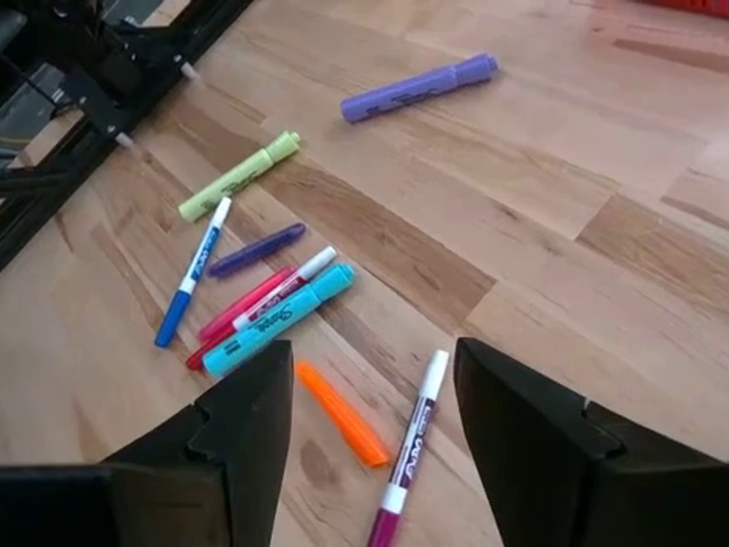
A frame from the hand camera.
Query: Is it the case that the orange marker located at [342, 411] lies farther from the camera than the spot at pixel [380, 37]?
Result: Nope
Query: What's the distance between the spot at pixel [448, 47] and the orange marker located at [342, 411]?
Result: 29.9 cm
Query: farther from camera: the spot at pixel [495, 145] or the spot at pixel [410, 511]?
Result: The spot at pixel [495, 145]
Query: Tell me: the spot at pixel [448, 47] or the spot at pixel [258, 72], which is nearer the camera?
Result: The spot at pixel [448, 47]
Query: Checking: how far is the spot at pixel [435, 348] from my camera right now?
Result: 29.6 cm
